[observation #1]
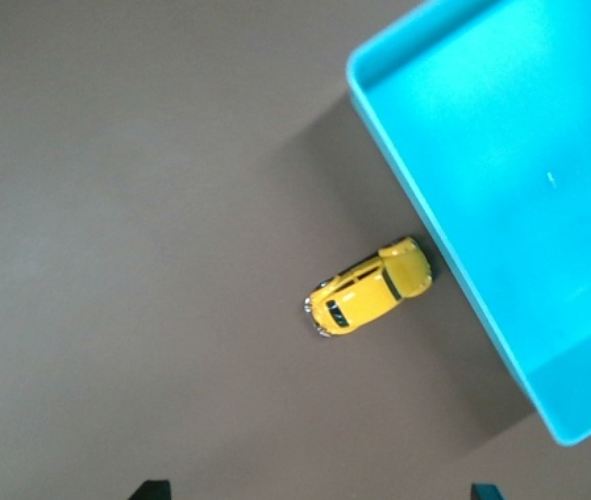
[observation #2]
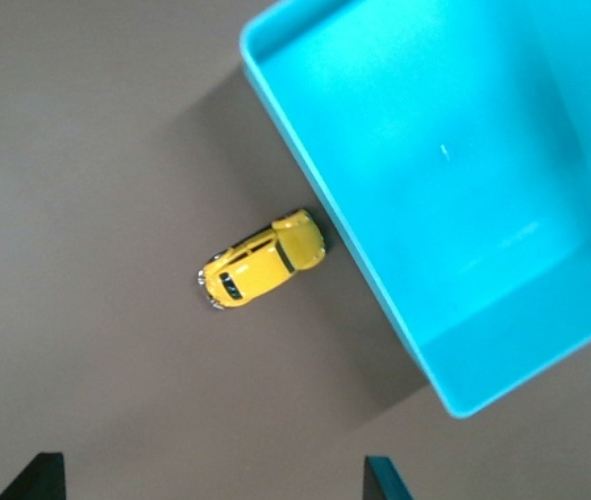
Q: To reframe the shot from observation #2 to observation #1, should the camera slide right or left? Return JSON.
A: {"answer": "left"}
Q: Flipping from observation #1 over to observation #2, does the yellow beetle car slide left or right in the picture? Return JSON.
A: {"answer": "left"}
